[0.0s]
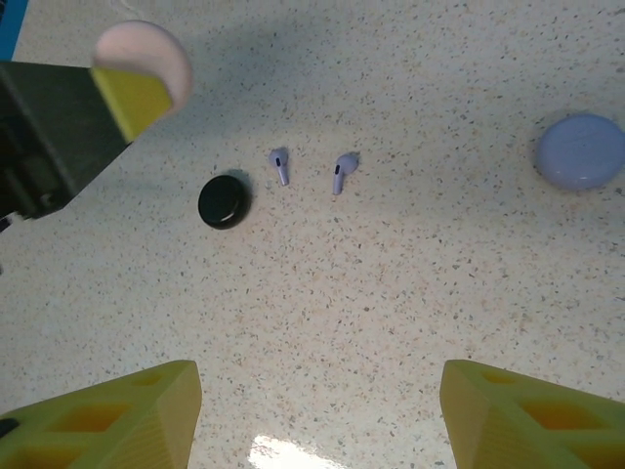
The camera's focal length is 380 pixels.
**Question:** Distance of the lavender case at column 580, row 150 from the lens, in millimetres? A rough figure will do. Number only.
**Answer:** 235

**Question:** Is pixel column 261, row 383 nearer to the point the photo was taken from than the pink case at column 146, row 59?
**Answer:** No

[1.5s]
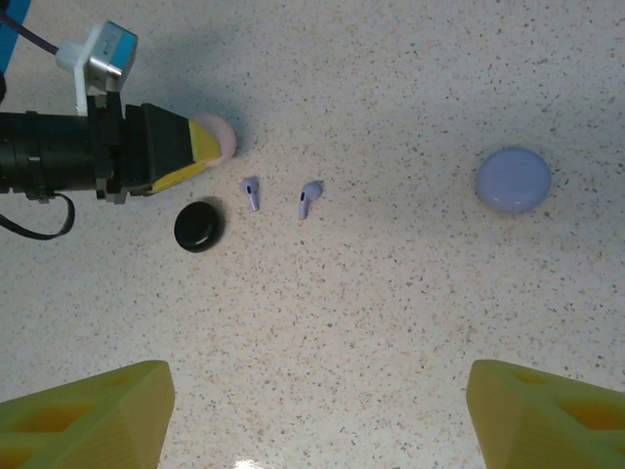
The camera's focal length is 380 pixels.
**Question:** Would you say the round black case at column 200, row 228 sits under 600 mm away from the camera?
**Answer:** Yes

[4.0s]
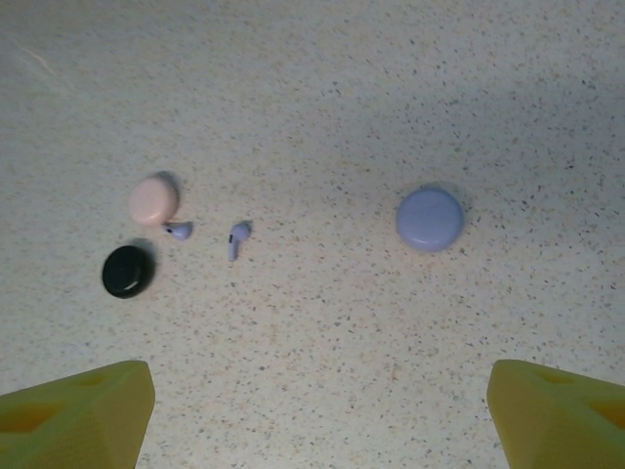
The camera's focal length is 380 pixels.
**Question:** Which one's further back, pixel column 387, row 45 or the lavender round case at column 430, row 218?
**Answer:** pixel column 387, row 45

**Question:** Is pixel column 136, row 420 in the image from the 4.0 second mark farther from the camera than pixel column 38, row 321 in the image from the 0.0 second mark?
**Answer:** No

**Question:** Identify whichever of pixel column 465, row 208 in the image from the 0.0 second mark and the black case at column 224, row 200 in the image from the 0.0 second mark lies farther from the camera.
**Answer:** black case at column 224, row 200 in the image from the 0.0 second mark

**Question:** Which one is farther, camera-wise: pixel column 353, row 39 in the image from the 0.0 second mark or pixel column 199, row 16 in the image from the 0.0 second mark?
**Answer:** pixel column 199, row 16 in the image from the 0.0 second mark

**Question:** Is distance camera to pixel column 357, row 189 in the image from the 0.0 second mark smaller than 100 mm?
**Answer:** No

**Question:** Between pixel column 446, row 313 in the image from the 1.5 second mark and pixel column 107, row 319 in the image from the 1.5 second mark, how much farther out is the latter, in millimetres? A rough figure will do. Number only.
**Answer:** 105

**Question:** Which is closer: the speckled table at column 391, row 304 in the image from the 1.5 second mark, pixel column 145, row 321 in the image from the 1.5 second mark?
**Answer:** speckled table at column 391, row 304 in the image from the 1.5 second mark

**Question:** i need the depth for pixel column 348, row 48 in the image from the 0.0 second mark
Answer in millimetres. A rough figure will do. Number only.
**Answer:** 336

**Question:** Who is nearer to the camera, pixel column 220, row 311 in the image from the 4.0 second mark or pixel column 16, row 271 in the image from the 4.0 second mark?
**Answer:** pixel column 220, row 311 in the image from the 4.0 second mark

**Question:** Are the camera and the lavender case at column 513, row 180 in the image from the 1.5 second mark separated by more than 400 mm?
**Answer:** No

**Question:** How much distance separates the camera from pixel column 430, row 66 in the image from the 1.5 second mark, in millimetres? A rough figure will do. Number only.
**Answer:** 336

